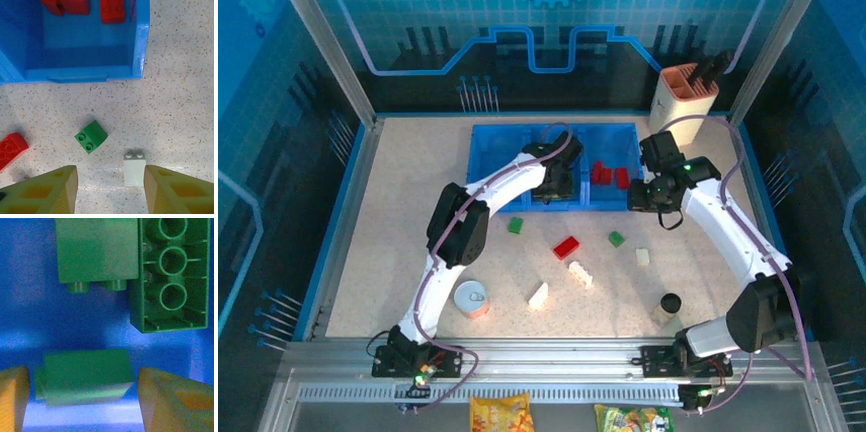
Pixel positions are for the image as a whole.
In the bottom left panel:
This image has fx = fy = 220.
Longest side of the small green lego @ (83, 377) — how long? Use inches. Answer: 1.8 inches.
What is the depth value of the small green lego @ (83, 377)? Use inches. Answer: 3.6 inches.
